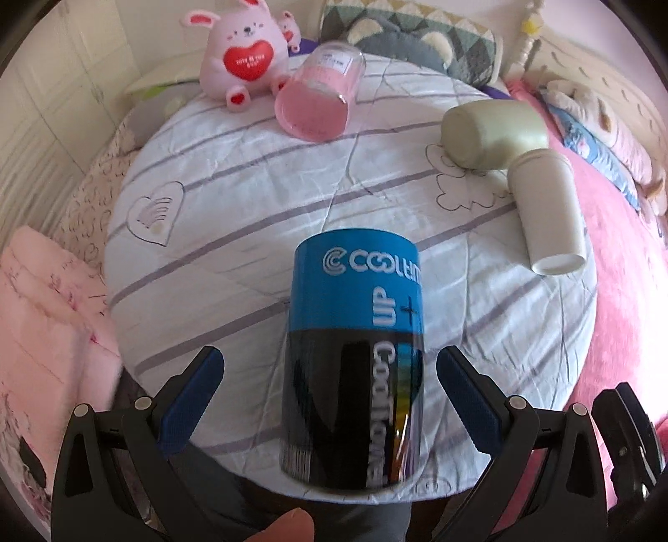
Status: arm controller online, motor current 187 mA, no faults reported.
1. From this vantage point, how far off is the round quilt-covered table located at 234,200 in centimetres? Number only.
18.2
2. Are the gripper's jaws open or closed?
The gripper is open.
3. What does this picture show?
A gripper is over a round surface covered in white striped quilted fabric, with a blue and black container, a pink jar, a white cup, a pale green object and a pink plush toy on or around it, in a bedroom.
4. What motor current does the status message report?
187 mA
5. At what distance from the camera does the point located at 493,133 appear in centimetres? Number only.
15.9
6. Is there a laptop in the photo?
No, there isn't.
